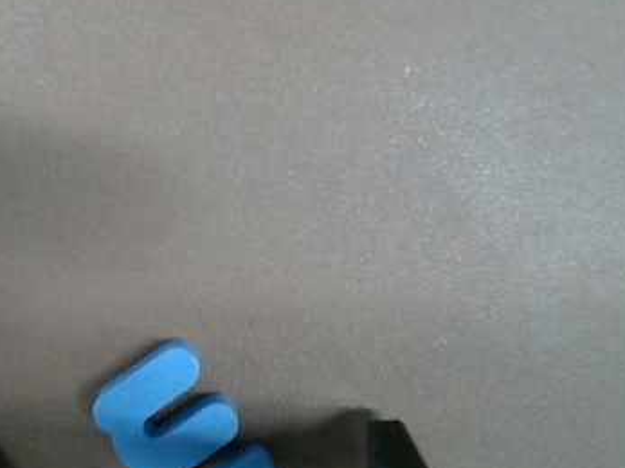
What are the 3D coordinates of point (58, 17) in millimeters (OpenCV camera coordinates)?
(-54, -46, 141)

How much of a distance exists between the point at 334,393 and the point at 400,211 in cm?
4.2

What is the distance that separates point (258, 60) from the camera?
148 mm

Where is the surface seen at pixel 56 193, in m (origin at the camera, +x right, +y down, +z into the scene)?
(-0.055, -0.009, 0.143)

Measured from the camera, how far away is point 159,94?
14.5 centimetres

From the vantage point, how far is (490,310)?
160mm

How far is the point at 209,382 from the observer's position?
15.2cm

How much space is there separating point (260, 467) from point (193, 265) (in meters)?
0.044

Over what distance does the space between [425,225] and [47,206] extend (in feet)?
0.269

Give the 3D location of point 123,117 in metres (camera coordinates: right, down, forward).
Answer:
(-0.041, -0.025, 0.144)

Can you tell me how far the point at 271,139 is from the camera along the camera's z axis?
15.0cm

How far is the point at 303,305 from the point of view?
0.154 metres

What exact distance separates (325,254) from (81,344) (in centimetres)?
5.6

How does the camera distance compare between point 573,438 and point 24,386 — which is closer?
point 24,386

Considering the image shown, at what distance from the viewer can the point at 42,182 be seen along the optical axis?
143 millimetres

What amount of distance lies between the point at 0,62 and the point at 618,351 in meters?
0.150

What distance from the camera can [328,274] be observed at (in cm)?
15.4

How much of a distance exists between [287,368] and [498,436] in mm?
49

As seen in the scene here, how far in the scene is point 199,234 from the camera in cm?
14.9
